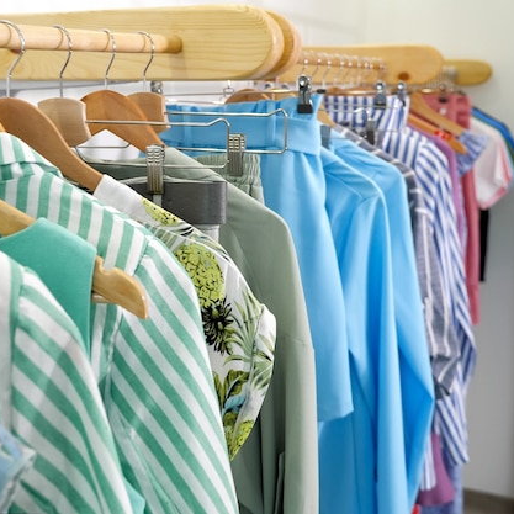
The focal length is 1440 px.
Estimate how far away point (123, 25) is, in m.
1.478
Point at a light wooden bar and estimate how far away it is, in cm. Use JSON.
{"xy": [194, 25], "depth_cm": 146.0}
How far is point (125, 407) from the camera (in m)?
1.097
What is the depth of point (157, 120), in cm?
144.8
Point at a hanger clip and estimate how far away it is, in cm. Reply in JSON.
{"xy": [155, 170], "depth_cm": 129.5}
